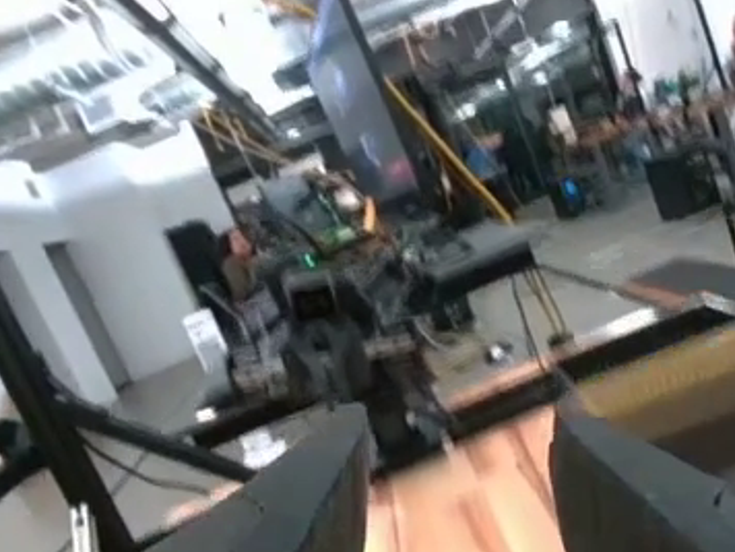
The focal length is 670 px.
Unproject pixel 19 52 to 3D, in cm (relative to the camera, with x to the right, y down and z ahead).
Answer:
(-195.5, -125.1, 393.4)

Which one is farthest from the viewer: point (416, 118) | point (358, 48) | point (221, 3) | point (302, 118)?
point (302, 118)

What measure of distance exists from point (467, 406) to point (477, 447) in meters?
0.096

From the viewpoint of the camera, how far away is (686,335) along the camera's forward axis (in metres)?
0.595

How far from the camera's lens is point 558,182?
5.074 m

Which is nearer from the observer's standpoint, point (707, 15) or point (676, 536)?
point (676, 536)

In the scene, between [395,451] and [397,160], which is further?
[397,160]

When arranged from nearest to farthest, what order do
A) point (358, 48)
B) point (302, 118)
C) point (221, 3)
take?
point (358, 48), point (221, 3), point (302, 118)

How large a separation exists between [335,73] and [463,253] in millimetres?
429

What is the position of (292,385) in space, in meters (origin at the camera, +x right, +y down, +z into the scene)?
(-0.070, 0.103, 0.626)

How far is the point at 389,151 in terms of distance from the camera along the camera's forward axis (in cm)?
119.0

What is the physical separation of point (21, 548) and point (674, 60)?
5.052 m

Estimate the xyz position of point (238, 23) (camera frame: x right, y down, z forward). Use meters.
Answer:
(-0.723, -1.418, 3.903)

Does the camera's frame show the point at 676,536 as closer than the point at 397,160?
Yes

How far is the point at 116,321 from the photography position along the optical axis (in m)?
5.215

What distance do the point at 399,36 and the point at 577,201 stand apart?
1.803 m

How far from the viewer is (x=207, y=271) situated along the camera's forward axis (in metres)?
5.058

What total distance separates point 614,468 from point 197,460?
77.4cm

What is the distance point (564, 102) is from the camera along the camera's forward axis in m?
5.020

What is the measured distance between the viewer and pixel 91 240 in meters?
5.166

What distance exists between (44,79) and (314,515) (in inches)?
175.72

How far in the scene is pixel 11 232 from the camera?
497.8 centimetres

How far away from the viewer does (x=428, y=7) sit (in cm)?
483.7
